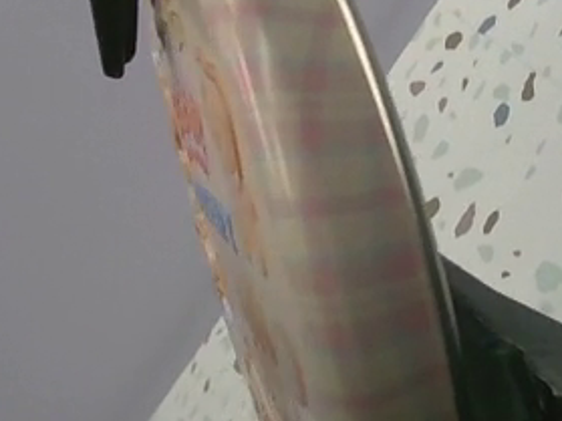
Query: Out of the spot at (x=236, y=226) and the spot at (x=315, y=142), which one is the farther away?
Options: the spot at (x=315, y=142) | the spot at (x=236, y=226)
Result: the spot at (x=236, y=226)
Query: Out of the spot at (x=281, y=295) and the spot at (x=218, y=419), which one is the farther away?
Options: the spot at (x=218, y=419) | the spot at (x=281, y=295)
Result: the spot at (x=218, y=419)
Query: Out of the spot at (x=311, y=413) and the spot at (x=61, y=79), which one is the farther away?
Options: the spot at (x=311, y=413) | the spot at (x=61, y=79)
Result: the spot at (x=61, y=79)
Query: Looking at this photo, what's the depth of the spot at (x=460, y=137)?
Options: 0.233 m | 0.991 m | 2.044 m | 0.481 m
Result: 0.481 m
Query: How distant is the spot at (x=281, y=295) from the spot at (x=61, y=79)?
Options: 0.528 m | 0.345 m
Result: 0.528 m
